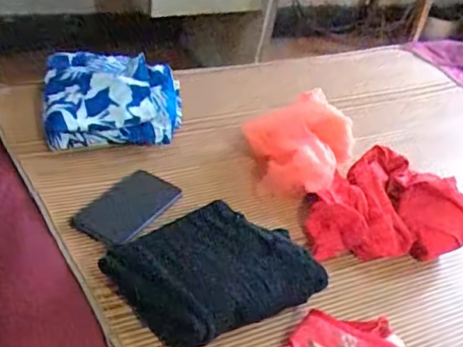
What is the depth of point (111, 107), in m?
0.870
